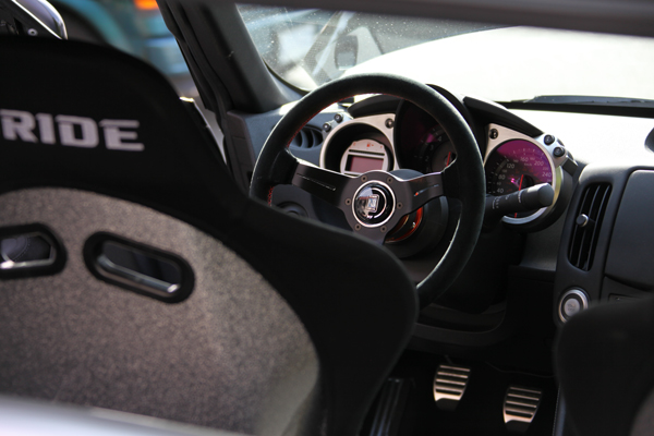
Query: Could a parallel gripper set to 0.5 ft close around the purple illuminated gauge at (x=517, y=169)?
(1) No (2) Yes
Result: (2) Yes
Query: How far from the camera would you say the black steering wheel at (x=383, y=188) is?
(1) 2 ft (2) 6 ft (3) 4 ft (4) 3 ft
Result: (3) 4 ft
Query: Any idea how wide the black steering wheel at (x=383, y=188) is? [feet]
Result: 1 ft
